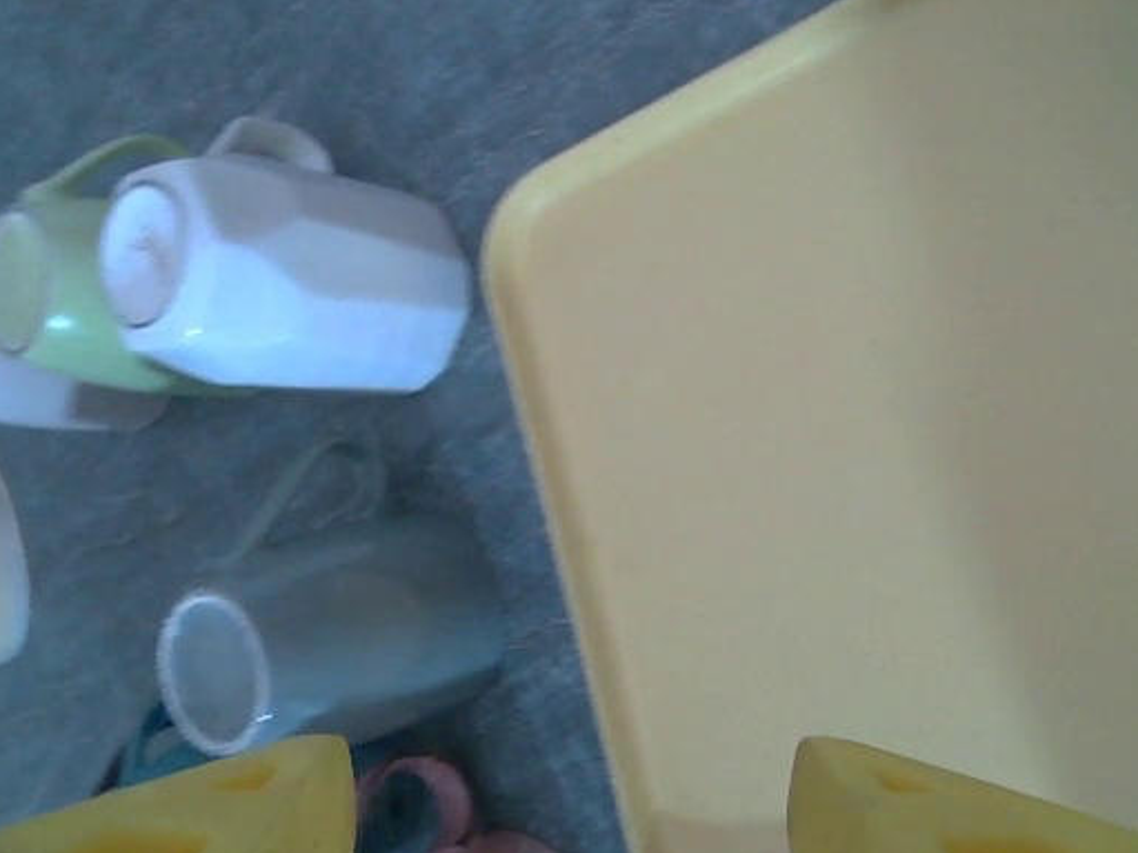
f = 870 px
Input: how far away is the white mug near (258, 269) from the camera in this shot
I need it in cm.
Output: 26.5 cm.
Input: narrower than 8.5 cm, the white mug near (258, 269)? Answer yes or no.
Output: No.
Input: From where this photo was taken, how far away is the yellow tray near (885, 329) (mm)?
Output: 257 mm.
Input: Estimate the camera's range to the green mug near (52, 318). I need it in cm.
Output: 31.4 cm.
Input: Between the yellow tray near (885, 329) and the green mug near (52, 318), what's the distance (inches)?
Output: 11.4 in.
